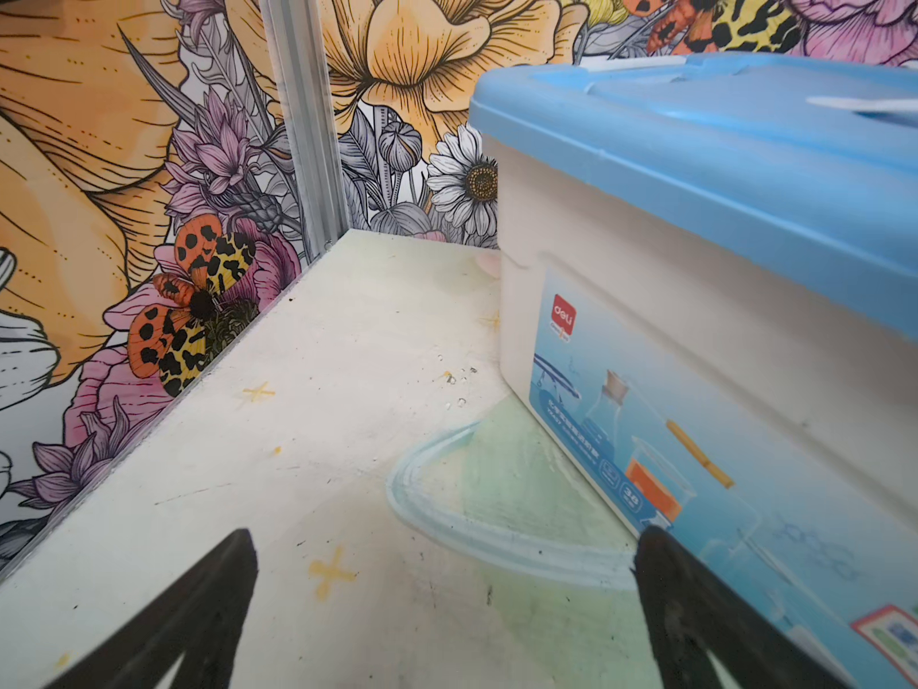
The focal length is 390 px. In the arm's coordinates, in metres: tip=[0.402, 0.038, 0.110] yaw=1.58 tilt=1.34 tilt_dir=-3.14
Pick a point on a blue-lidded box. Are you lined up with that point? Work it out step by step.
Blue-lidded box: at (755, 225)
Going straight down, the gripper lands at: (447, 667)
Offset right in the picture ≈ 0.066 m
Offset up in the picture ≈ 0.037 m
Picture right, in the arm's axes = (cos(yaw), sin(yaw)) = (cos(1.58), sin(1.58)) = (-0.009, 1.000)
Picture up, in the arm's axes = (-sin(yaw), cos(yaw)) = (-1.000, -0.009)
Move = offset right × picture right + offset up × picture up = 0.066 × (-0.009, 1.000) + 0.037 × (-1.000, -0.009) = (-0.038, 0.066) m
Target = tip + move = (0.402, 0.038) + (-0.038, 0.066) = (0.364, 0.104) m
Length of the move = √((-0.038)² + 0.066²) = 0.076 m
Lined up (within 0.02 m)? 0.076 ≥ 0.02, so no
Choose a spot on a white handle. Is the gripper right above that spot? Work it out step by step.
White handle: at (885, 104)
Going straight down, the gripper lands at: (447, 667)
Offset right in the picture ≈ 0.158 m
Offset up in the picture ≈ 0.116 m
Picture right, in the arm's axes = (cos(yaw), sin(yaw)) = (cos(1.58), sin(1.58)) = (-0.009, 1.000)
Picture up, in the arm's axes = (-sin(yaw), cos(yaw)) = (-1.000, -0.009)
Move = offset right × picture right + offset up × picture up = 0.158 × (-0.009, 1.000) + 0.116 × (-1.000, -0.009) = (-0.117, 0.157) m
Target = tip + move = (0.402, 0.038) + (-0.117, 0.157) = (0.285, 0.195) m
Length of the move = √((-0.117)² + 0.157²) = 0.196 m
Lined up (within 0.02 m)? 0.196 ≥ 0.02, so no
